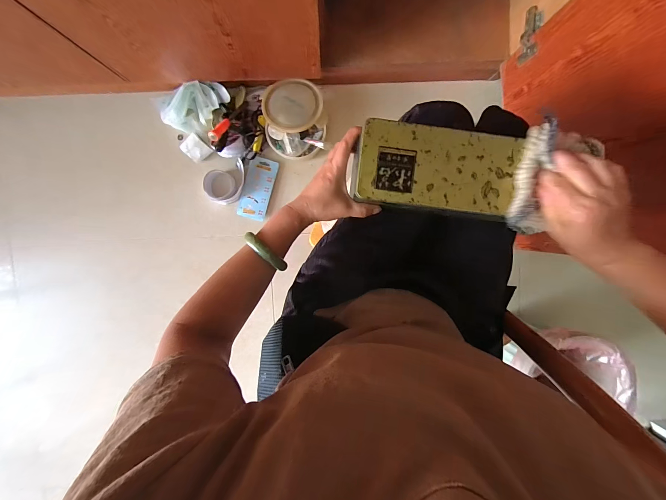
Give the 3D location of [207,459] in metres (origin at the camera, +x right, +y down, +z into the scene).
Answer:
(-0.070, 0.117, 0.157)

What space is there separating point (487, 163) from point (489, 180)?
20mm

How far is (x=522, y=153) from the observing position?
33.6 cm

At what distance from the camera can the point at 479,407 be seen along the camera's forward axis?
19.2 cm

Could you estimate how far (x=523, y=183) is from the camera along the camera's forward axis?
0.327 metres

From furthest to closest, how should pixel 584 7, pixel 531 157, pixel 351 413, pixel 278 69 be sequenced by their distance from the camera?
pixel 278 69
pixel 584 7
pixel 531 157
pixel 351 413

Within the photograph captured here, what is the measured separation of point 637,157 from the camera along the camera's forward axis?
475mm

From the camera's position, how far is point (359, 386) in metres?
0.198

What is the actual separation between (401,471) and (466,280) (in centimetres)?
36.3

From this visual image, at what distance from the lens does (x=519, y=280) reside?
894 millimetres

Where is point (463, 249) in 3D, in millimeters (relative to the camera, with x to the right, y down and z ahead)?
(211, -1, 451)

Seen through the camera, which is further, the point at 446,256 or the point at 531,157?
the point at 446,256

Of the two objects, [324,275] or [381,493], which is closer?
[381,493]

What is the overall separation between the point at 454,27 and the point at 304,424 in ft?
3.371

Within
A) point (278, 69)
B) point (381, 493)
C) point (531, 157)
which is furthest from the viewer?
point (278, 69)

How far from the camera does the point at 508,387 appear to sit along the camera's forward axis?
21.2 cm

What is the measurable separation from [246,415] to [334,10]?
92.3 centimetres

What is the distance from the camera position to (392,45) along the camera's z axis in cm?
81.9

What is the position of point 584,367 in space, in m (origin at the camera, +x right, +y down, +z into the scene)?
(0.652, 0.305, 0.728)

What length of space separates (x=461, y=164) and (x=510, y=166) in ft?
0.203

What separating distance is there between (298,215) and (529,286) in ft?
2.855

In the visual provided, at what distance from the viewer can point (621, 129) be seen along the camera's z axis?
0.494m

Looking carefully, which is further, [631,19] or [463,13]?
[463,13]
